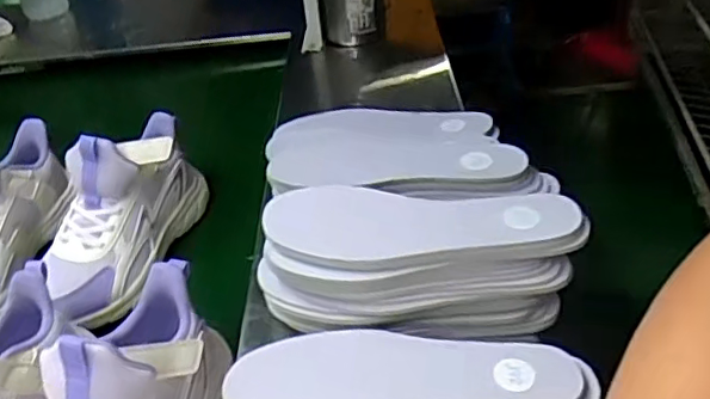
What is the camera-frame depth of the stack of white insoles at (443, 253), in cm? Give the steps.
Edge pixels: (260, 258), (571, 268)
Physical span across the view ≈ 24.4 cm
Span in pixels = √((571 − 260)² + (268 − 258)²) = 311 px
Focal length ≈ 680 px
Depth = focal length × physical span ÷ span in pixels = 680 × 24.4 ÷ 311 = 53.4 cm
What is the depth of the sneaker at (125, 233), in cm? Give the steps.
Edge pixels: (175, 118), (47, 288)
Physical span across the view ≈ 21.2 cm
Span in pixels = √((175 − 47)² + (288 − 118)²) = 213 px
Depth = focal length × physical span ÷ span in pixels = 680 × 21.2 ÷ 213 = 67.7 cm
